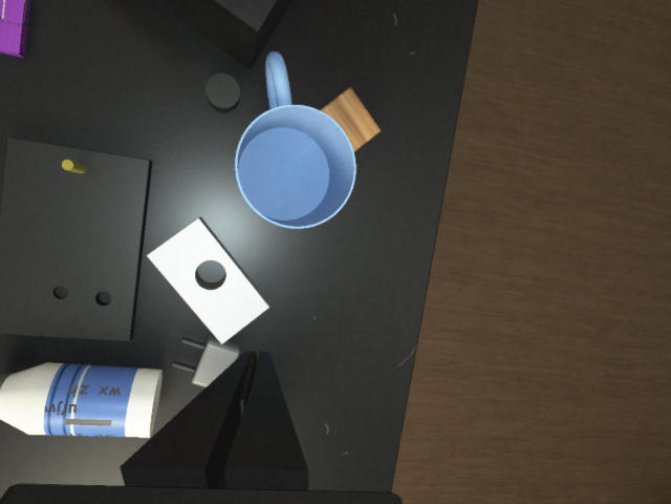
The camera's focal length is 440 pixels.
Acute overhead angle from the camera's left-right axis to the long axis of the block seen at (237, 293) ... 54 degrees
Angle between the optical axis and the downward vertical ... 15 degrees
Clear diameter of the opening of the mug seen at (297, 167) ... 7.5 cm
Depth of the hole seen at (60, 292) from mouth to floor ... 0.5 cm
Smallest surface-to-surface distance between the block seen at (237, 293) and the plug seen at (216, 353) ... 0.4 cm
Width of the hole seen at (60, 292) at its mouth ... 0.9 cm
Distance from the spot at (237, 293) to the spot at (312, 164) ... 11.5 cm
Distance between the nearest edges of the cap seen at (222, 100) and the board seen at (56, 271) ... 5.8 cm
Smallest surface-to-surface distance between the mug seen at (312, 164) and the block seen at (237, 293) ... 3.2 cm
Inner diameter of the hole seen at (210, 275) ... 2.1 cm
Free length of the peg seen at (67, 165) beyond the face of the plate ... 2.7 cm
